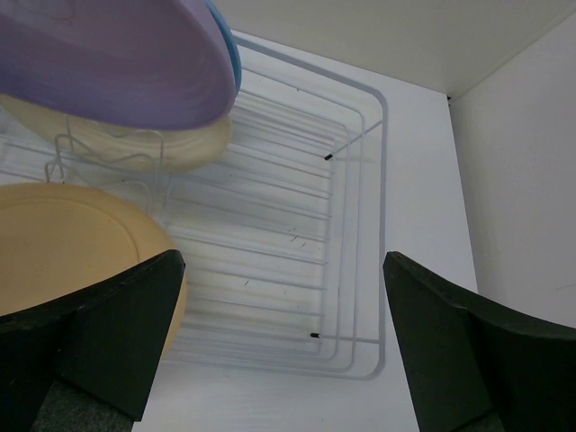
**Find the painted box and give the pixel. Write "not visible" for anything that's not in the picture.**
not visible

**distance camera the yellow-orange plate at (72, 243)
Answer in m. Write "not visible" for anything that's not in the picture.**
About 0.252m

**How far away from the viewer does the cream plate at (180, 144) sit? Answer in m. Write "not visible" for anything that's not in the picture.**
About 0.351m

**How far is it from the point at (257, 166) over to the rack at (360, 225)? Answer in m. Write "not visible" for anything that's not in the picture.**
About 0.155m

